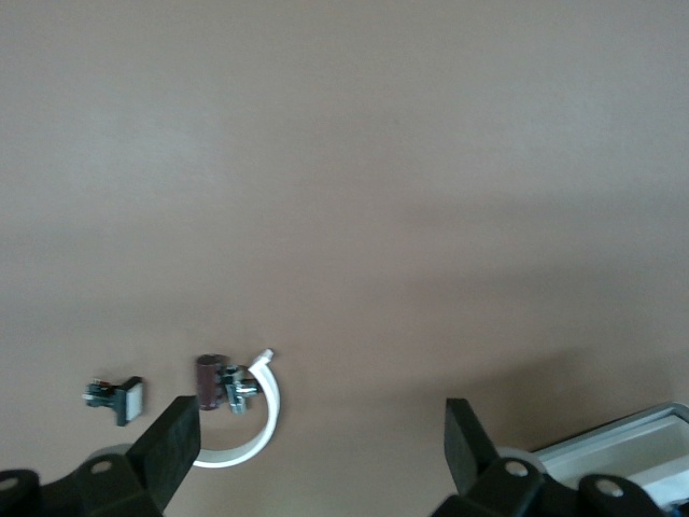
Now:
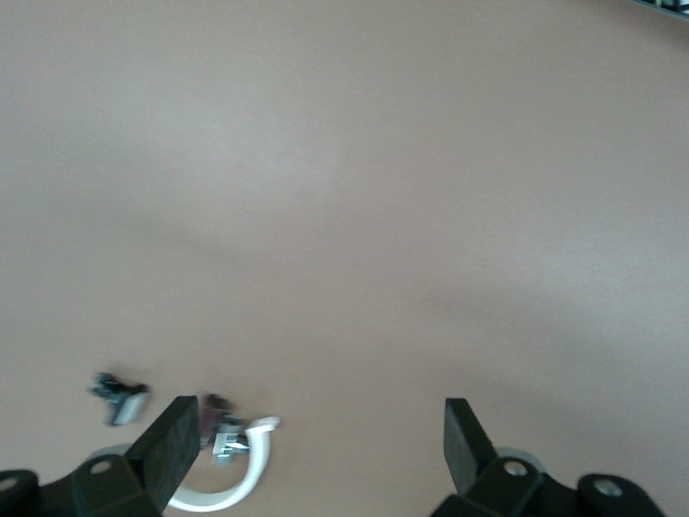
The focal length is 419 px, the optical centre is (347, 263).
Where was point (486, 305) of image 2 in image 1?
[414, 159]
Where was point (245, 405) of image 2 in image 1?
[238, 351]
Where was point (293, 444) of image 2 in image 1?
[297, 366]
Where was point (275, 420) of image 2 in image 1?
[270, 351]
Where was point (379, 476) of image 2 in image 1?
[386, 359]
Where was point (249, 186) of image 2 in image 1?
[141, 142]
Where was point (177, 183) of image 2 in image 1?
[69, 170]
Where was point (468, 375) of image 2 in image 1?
[426, 231]
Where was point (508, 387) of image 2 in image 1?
[465, 226]
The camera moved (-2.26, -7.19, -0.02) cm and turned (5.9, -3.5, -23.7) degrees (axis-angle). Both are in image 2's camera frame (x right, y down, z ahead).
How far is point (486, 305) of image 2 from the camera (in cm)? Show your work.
Same point in image 1: (414, 159)
Lens distortion: small
Without the rotation = (414, 159) rotated by (-5.9, 3.5, 23.7) degrees = (466, 242)
Shift in y = 242 - 305 = -63 px
Pixels from centre = 242 - 263 = -21 px
Depth = (focal length · move down - pixels from centre · move ahead) / shift = (419 · (-7.19) - (-21) · (-0.02)) / (-63) = (-3012.61 - 0.42) / (-63) = -3013.03 / (-63) = 47.8 cm
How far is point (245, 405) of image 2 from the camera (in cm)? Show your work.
Same point in image 1: (238, 351)
Lens distortion: small
Without the rotation = (238, 351) rotated by (-5.9, 3.5, 23.7) degrees = (227, 347)
Shift in y = 347 - 405 = -58 px
Pixels from centre = 347 - 263 = 84 px
Depth = (focal length · move down - pixels from centre · move ahead) / shift = (419 · (-7.19) - 84 · (-0.02)) / (-58) = (-3012.61 - (-1.68)) / (-58) = -3010.93 / (-58) = 51.9 cm
